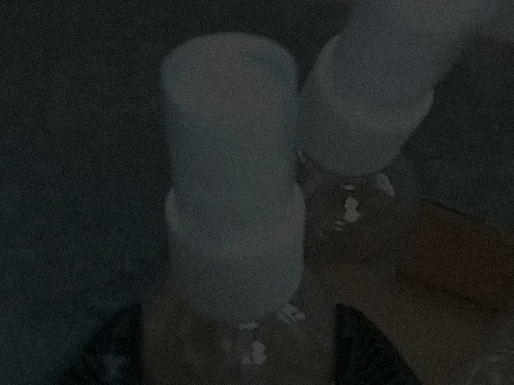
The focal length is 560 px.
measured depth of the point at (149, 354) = 10.7 cm
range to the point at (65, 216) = 23.2 cm
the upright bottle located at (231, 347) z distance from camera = 10.4 cm
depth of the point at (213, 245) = 8.6 cm
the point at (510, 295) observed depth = 19.7 cm
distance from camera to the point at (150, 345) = 10.8 cm
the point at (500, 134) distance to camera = 25.9 cm
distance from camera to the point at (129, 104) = 27.1 cm
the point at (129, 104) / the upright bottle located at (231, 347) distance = 19.0 cm
